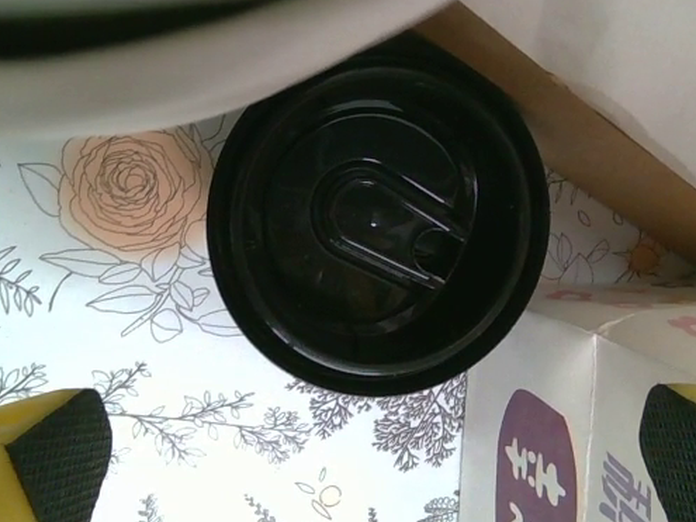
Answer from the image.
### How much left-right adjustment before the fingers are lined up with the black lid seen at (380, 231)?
0.3 centimetres right, roughly.

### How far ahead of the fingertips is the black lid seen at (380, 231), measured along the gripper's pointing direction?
Approximately 6.8 centimetres.

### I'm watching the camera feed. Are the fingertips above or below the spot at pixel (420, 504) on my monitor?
The fingertips appear above the spot at pixel (420, 504) in the picture.

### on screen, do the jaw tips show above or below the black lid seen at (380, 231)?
In the image, the jaw tips are below the black lid seen at (380, 231).

